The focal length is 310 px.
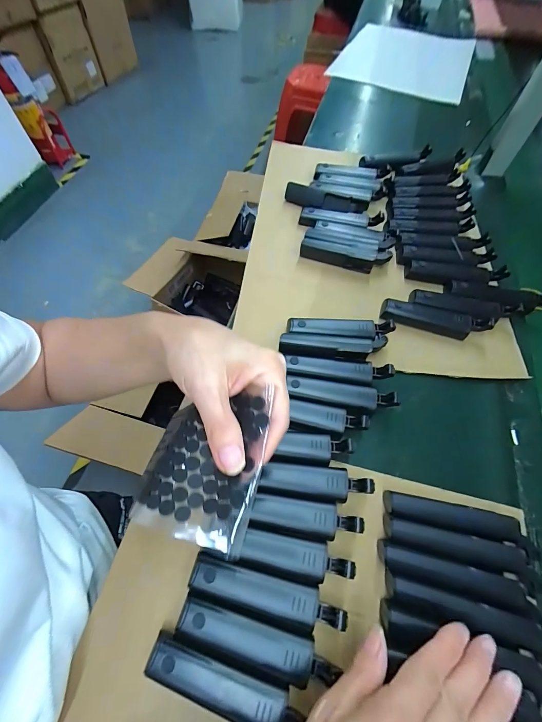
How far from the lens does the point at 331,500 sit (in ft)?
1.000

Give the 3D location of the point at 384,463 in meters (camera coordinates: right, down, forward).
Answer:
(0.126, 0.114, 0.340)

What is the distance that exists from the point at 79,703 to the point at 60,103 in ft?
8.966

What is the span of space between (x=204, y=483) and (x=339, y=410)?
0.194 metres

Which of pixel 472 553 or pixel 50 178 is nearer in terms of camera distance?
pixel 472 553

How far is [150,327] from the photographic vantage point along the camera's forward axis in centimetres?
23.2

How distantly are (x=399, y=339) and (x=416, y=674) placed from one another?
321 mm

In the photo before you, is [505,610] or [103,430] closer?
[505,610]

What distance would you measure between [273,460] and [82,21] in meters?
2.656

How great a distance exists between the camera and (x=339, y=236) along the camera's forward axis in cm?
48.2

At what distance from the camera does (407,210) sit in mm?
522

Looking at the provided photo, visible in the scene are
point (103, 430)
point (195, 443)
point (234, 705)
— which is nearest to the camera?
point (195, 443)

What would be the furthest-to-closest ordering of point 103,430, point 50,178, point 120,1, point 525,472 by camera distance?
point 120,1
point 50,178
point 103,430
point 525,472

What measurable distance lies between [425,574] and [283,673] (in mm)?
142

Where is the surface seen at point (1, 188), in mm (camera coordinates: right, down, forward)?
(-1196, -765, 1357)

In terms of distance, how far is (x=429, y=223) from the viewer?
0.507 metres

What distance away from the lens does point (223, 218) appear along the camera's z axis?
1148 millimetres

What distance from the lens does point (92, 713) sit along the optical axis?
295mm

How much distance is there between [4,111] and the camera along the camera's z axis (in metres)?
1.281

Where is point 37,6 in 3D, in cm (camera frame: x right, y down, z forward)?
(-120.7, -183.4, 158.1)

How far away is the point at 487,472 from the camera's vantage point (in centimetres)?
33.6

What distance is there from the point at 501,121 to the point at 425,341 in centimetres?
47.8
